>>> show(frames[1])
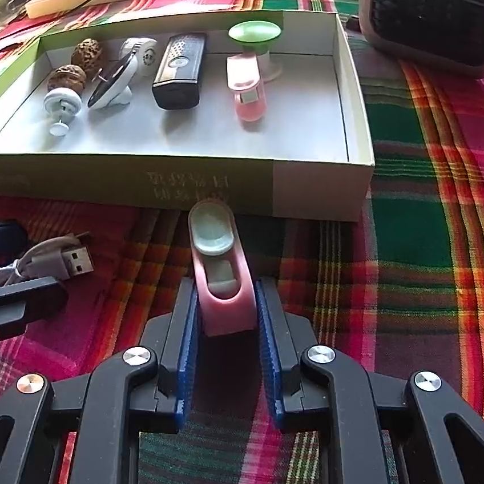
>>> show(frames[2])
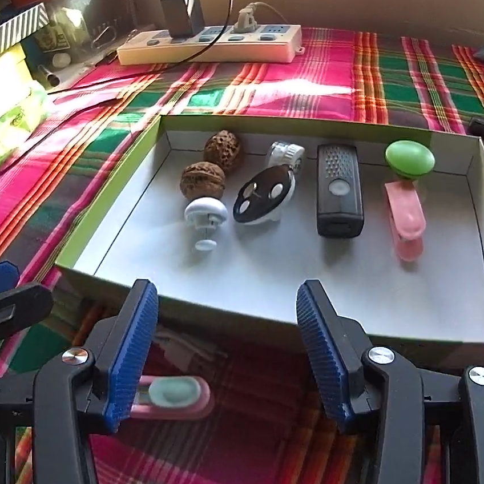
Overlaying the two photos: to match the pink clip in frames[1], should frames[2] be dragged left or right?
Left
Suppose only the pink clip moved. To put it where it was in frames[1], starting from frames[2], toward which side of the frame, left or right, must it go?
Left
